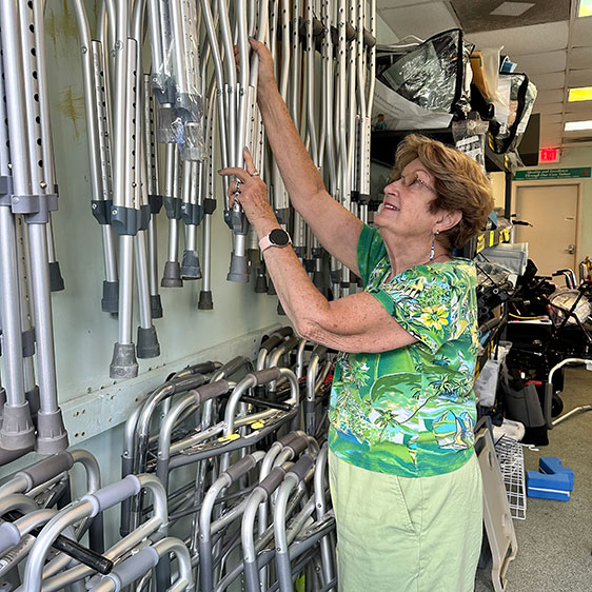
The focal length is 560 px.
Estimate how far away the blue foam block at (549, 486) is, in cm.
302.1
